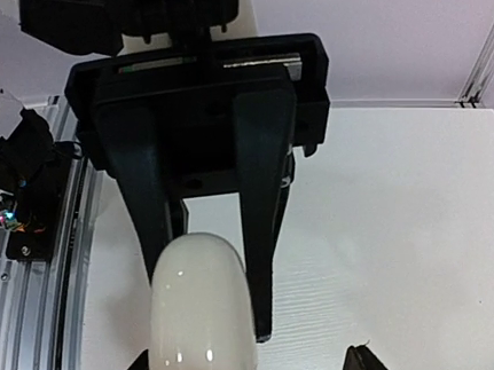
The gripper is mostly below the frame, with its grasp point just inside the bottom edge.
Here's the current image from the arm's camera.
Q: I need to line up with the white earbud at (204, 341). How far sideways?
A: 11 mm left
